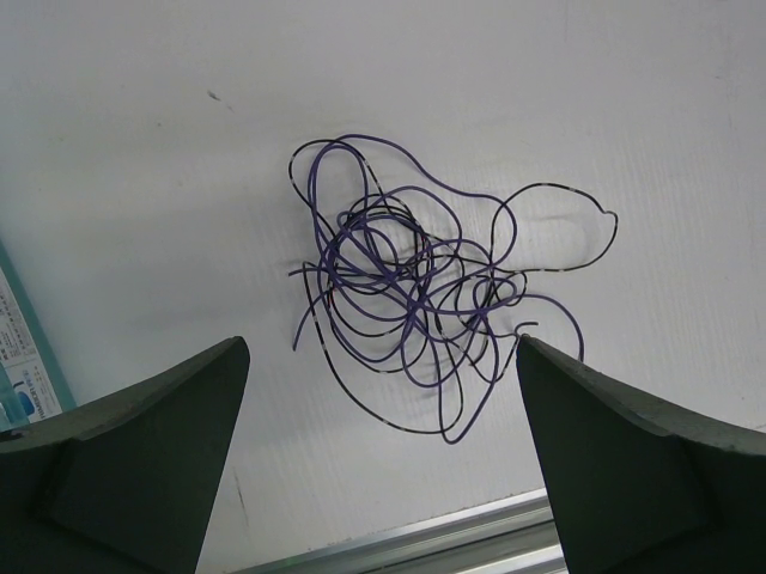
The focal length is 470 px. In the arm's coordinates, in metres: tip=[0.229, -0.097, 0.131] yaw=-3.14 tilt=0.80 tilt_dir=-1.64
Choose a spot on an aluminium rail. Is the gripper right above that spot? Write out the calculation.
Aluminium rail: at (455, 531)
Going straight down, the gripper lands at: (354, 311)
Gap right in the picture ~ 0.066 m
Gap up in the picture ~ -0.144 m
Picture right, in the arm's axes = (cos(yaw), sin(yaw)) = (cos(-3.14), sin(-3.14)) = (-1.000, -0.002)
Picture up, in the arm's axes = (-sin(yaw), cos(yaw)) = (0.002, -1.000)
Move = gap right * picture right + gap up * picture up = 0.066 * (-1.000, -0.002) + (-0.144) * (0.002, -1.000) = (-0.066, 0.144) m
New position = tip + move = (0.229, -0.097) + (-0.066, 0.144) = (0.163, 0.047) m
Distance to move = sqrt((-0.066)**2 + 0.144**2) = 0.158 m
Lined up (within 0.02 m)? 0.158 >= 0.02, so no
